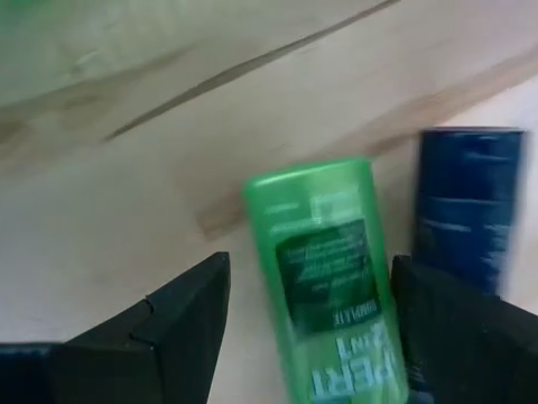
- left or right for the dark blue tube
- right
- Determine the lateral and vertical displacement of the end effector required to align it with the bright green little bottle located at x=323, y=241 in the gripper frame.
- 0.1 in to the right; 0.5 in up
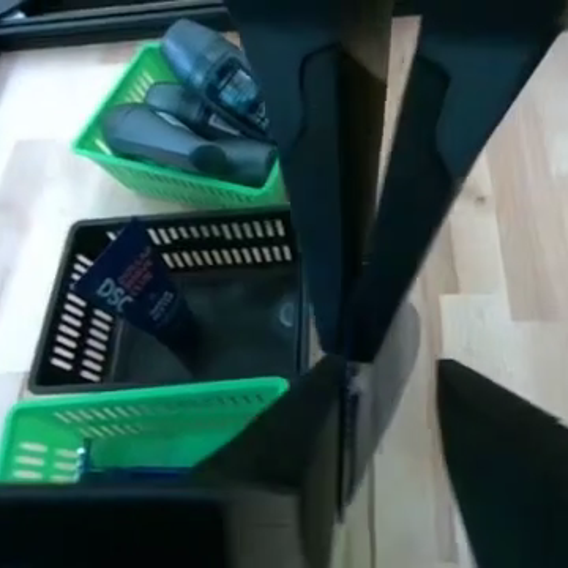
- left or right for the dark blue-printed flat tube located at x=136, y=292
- left
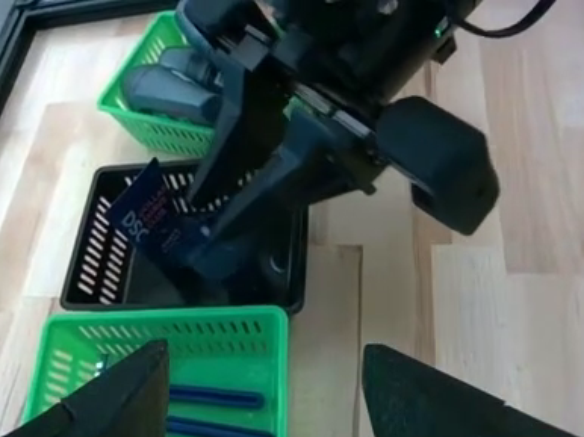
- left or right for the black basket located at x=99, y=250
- left
